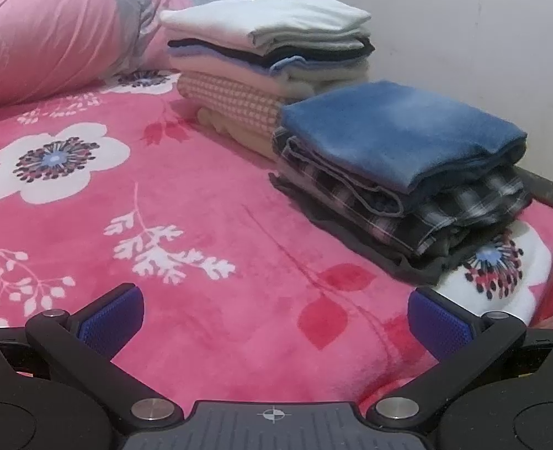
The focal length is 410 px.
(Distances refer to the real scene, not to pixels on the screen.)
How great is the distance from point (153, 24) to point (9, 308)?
2.632 feet

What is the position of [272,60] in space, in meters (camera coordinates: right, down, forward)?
(-0.005, -0.216, 0.516)

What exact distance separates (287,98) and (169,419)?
0.531m

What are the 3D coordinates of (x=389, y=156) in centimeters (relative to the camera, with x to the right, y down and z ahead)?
(10.6, -6.2, 37.1)

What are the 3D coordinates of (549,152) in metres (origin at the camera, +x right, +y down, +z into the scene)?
(0.892, -0.216, 1.120)

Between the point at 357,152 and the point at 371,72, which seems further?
the point at 371,72

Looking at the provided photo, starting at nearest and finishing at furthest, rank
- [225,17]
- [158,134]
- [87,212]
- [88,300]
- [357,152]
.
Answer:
1. [88,300]
2. [357,152]
3. [87,212]
4. [225,17]
5. [158,134]

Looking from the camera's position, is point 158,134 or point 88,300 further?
point 158,134

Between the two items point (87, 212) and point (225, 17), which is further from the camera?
point (225, 17)

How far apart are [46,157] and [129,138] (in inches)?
5.69

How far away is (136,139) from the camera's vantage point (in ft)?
2.119

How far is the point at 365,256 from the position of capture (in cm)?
41.3

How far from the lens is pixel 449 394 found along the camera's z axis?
0.224 ft

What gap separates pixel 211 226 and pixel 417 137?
0.796 ft

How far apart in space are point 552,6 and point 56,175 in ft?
4.528

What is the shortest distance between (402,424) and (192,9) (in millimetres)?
698

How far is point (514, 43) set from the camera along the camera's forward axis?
1.096 m

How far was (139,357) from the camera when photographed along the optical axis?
289mm

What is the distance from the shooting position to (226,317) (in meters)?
0.333

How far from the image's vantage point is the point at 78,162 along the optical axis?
0.564m

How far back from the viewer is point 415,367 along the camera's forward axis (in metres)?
0.316

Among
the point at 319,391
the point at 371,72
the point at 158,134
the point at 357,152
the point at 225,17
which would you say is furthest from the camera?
the point at 371,72

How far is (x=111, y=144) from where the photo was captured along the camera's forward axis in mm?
624
